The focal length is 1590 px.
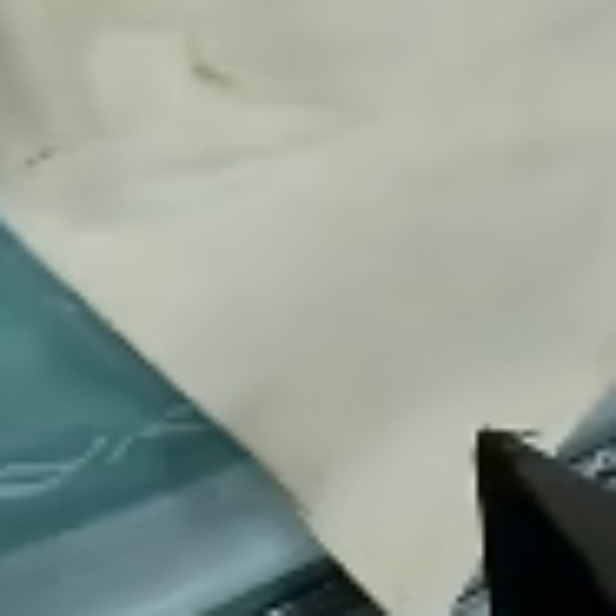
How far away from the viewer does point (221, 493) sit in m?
0.29

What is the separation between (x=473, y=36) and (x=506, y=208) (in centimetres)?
5.3

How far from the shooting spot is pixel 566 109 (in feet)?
0.94

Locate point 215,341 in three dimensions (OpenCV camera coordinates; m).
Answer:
(-0.015, 0.005, 0.257)

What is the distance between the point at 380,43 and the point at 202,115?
3.4 cm

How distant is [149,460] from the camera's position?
269 mm

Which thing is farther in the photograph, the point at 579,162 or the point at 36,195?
the point at 579,162

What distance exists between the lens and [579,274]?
1.114ft

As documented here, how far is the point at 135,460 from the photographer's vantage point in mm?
267

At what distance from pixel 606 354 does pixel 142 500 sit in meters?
0.14

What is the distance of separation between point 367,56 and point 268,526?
113mm

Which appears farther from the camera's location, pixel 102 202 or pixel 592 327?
pixel 592 327

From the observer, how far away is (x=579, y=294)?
0.35 m

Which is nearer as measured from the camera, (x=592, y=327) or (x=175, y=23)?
(x=175, y=23)

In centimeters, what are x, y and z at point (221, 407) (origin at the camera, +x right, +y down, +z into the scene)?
(-1.5, 1.7, 27.2)

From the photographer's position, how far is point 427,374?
322 millimetres

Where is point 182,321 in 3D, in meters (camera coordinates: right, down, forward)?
(-0.020, 0.002, 0.247)

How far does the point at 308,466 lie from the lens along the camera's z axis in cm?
30.4

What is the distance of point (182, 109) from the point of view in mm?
214

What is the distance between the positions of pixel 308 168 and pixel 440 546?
13.0 cm

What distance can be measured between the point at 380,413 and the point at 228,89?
0.11m
